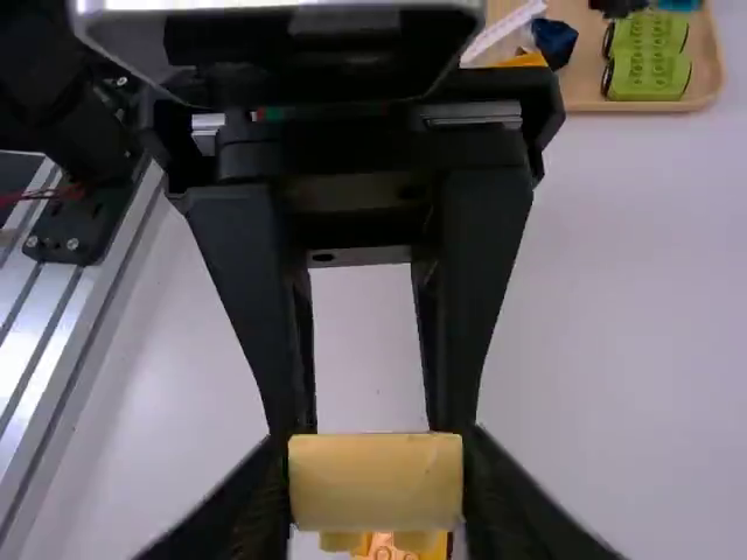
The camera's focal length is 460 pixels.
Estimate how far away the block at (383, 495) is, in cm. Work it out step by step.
Real size ≈ 3.1 cm
Endpoints: (290, 495), (462, 495)
Apparent size = 462 - 290 = 172 px
Depth = focal length * real size / apparent size = 460 * 3.1 / 172 = 8.3 cm
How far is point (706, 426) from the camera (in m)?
0.274
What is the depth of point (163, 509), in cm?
30.5
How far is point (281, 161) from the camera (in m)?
0.100
